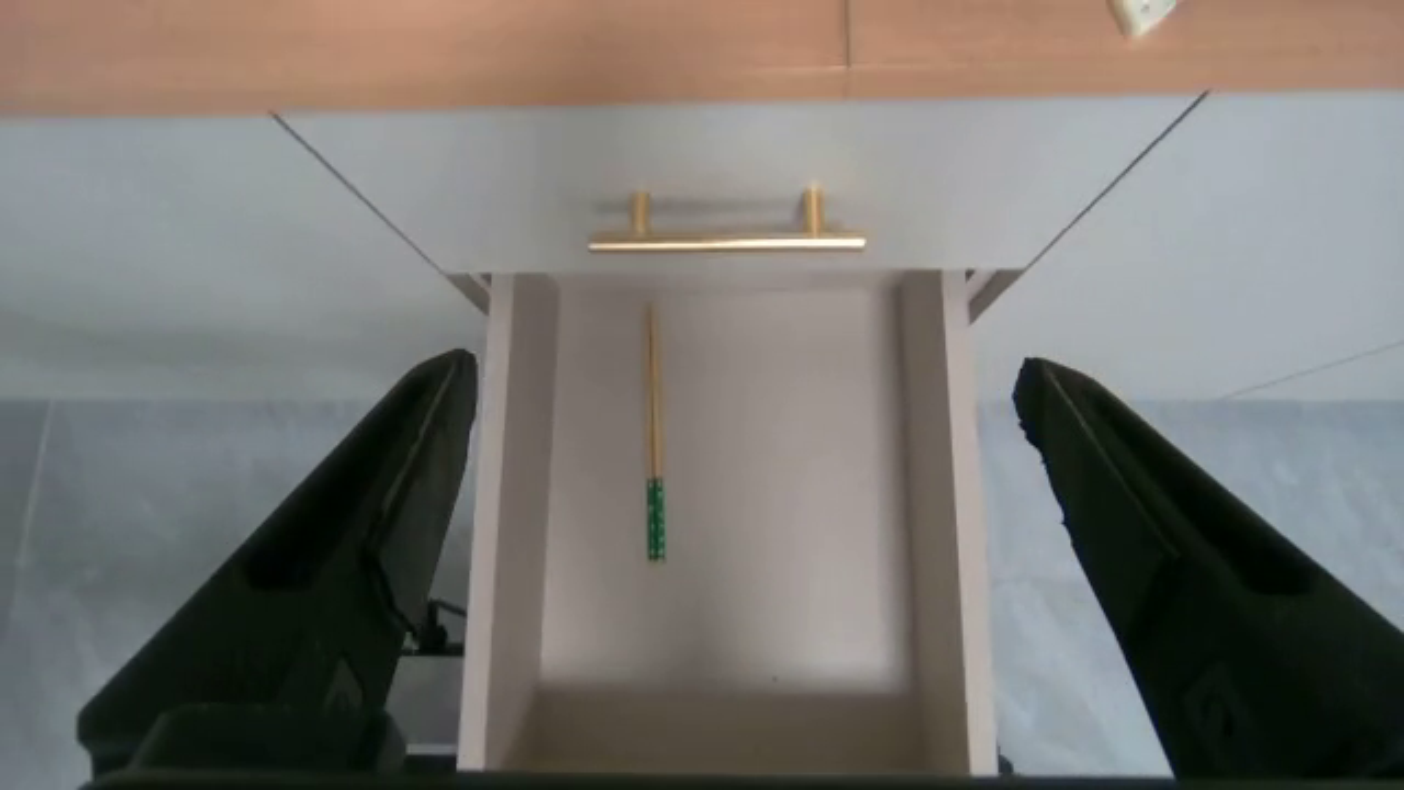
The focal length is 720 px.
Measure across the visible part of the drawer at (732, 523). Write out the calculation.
Real span ~ 37.2 cm
Opposite edges: (477, 523), (981, 523)
Span in the image = 981 - 477 = 504 px
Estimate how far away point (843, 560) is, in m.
0.616
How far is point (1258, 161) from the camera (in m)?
0.318
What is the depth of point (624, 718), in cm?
60.2
